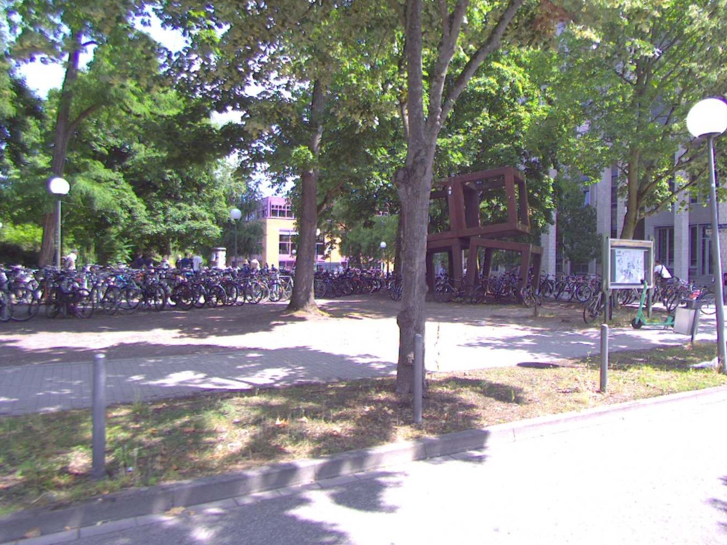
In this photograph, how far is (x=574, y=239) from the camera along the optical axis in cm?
3843

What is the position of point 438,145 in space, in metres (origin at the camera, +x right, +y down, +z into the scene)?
(1.84, -3.01, 13.11)

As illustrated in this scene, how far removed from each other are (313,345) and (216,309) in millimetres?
5607

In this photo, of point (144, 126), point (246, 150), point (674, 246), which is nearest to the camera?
point (144, 126)

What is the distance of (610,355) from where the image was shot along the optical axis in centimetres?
834

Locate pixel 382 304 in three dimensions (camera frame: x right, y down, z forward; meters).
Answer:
(0.60, 0.95, 16.58)

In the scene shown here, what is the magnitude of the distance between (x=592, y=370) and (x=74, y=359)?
6998 millimetres

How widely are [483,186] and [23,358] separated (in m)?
21.9

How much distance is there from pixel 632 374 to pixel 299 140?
7.58 metres

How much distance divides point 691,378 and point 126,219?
33623mm

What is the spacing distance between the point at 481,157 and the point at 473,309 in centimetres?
776

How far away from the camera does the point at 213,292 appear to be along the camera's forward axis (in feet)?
53.5

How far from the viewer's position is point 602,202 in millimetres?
36348

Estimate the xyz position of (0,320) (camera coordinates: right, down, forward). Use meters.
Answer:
(-7.15, 0.90, 10.84)

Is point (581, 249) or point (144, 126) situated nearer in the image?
point (144, 126)

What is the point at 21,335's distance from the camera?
29.6 feet

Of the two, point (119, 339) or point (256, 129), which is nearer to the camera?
point (256, 129)

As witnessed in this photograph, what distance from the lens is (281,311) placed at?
41.8 ft

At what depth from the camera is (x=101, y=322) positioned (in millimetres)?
10690

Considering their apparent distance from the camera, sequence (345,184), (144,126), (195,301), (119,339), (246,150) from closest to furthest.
(119,339), (144,126), (246,150), (345,184), (195,301)

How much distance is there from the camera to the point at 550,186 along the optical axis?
23.9 meters

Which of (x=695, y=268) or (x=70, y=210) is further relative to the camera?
(x=695, y=268)

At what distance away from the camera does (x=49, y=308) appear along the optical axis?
1294 centimetres
